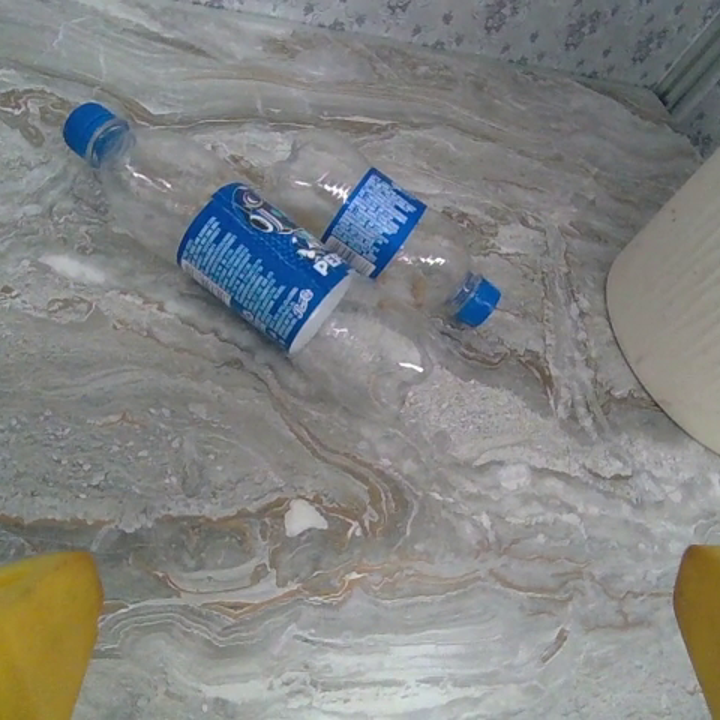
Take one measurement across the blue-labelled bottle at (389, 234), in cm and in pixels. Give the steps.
Real span ≈ 15.2 cm
Edges: (289, 156), (489, 312)
Span in pixels = √((489 − 289)² + (312 − 156)²) = 254 px
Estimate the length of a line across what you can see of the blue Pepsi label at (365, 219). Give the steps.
Real span ≈ 4.1 cm
Edges: (344, 204), (402, 245)
Span in pixels = √((402 − 344)² + (245 − 204)²) = 71 px
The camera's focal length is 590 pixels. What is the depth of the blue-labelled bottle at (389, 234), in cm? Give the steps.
Distance = focal length × real span / span in pixels = 590 × 15.2 / 254 = 35.3 cm
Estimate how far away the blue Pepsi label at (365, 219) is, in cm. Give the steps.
Distance = focal length × real span / span in pixels = 590 × 4.1 / 71 = 34.1 cm
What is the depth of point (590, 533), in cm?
35.0
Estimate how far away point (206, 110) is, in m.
0.410
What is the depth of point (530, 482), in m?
0.352
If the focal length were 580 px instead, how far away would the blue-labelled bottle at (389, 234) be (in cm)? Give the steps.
Distance = focal length × real span / span in pixels = 580 × 15.2 / 254 = 34.7 cm
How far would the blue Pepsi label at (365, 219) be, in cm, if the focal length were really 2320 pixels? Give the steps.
Distance = focal length × real span / span in pixels = 2320 × 4.1 / 71 = 134.0 cm
